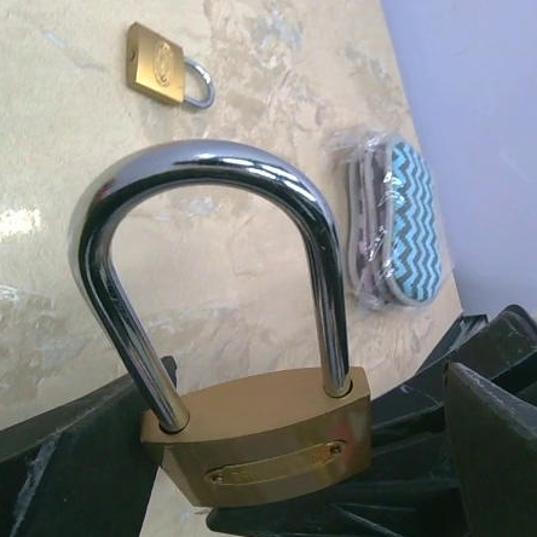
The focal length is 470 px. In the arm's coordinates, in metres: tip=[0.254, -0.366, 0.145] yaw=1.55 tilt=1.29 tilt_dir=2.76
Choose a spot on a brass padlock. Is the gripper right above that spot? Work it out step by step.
Brass padlock: pixel (283, 434)
Going straight down, the gripper lands at: (94, 389)
Offset right in the image: about -0.027 m, ignoring height (the point only appears right of the landing spot because of the viewpoint)
Offset up in the image: about -0.019 m
Image right, in the arm's axes = (cos(yaw), sin(yaw)) = (cos(1.55), sin(1.55)) = (0.021, 1.000)
Image up, in the arm's axes = (-sin(yaw), cos(yaw)) = (-1.000, 0.021)
Move = offset right * image right + offset up * image up = -0.027 * (0.021, 1.000) + (-0.019) * (-1.000, 0.021) = (0.018, -0.027) m
Target = tip + move = (0.254, -0.366) + (0.018, -0.027) = (0.272, -0.393) m
Distance to move = sqrt(0.018^2 + (-0.027)^2) = 0.032 m
Lined up (within 0.02 m)? 0.032 >= 0.02, so no
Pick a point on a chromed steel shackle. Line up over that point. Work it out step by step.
Chromed steel shackle: pixel (154, 169)
Going straight down, the gripper lands at: (94, 389)
Offset right in the image: about -0.081 m, ignoring height (the point only appears right of the landing spot because of the viewpoint)
Offset up in the image: about 0.019 m
Image right, in the arm's axes = (cos(yaw), sin(yaw)) = (cos(1.55), sin(1.55)) = (0.021, 1.000)
Image up, in the arm's axes = (-sin(yaw), cos(yaw)) = (-1.000, 0.021)
Move = offset right * image right + offset up * image up = -0.081 * (0.021, 1.000) + 0.019 * (-1.000, 0.021) = (-0.021, -0.081) m
Target = tip + move = (0.254, -0.366) + (-0.021, -0.081) = (0.233, -0.447) m
Distance to move = sqrt((-0.021)^2 + (-0.081)^2) = 0.084 m
Lined up before moving (within 0.02 m)? 0.084 >= 0.02, so no
